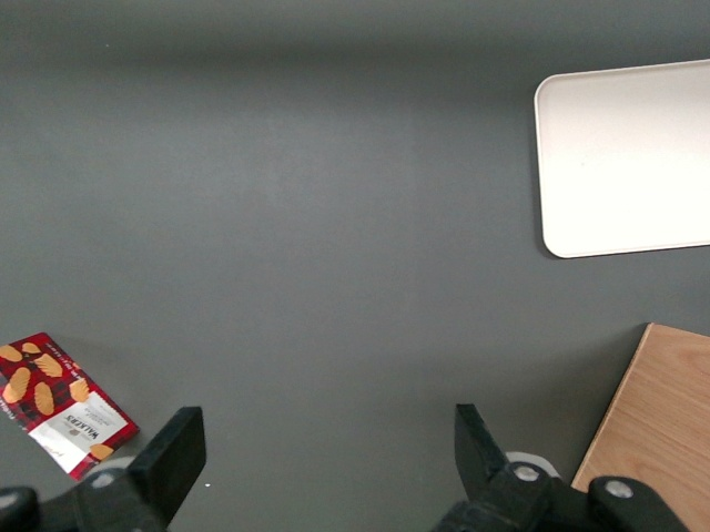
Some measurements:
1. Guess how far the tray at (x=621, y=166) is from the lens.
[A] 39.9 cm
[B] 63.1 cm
B
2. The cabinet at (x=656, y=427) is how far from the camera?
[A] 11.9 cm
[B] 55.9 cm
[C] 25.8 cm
B
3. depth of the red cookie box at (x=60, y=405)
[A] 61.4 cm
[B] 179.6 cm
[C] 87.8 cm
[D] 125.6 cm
A
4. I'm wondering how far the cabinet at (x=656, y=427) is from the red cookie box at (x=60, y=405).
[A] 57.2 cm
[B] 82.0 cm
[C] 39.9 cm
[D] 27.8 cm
B
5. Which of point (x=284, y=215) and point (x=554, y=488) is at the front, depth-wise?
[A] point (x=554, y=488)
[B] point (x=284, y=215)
A
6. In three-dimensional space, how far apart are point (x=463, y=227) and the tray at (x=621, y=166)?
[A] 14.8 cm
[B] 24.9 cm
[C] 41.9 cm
B
